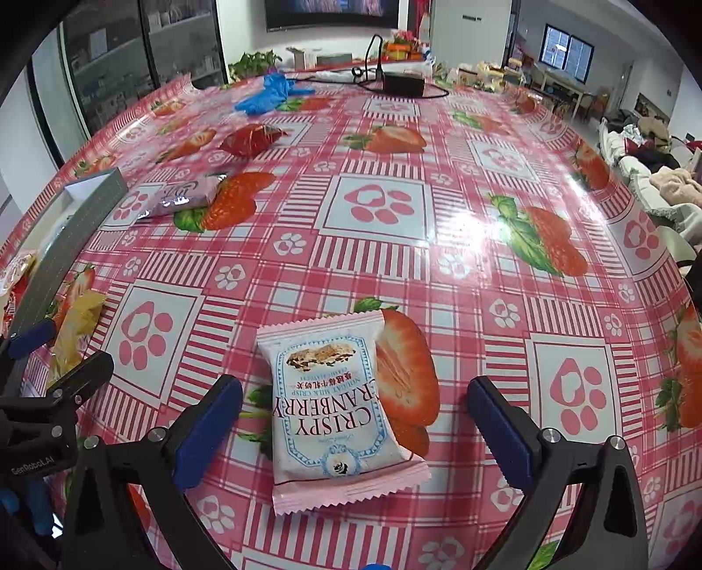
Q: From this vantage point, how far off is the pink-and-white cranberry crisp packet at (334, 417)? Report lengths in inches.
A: 3.4
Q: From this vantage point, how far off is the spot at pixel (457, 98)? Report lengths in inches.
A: 14.2
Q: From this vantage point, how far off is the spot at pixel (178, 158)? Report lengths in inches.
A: 9.4
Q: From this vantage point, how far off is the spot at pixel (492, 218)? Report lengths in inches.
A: 6.8
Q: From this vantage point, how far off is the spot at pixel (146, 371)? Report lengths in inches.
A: 4.4
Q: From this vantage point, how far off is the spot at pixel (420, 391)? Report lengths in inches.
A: 4.4
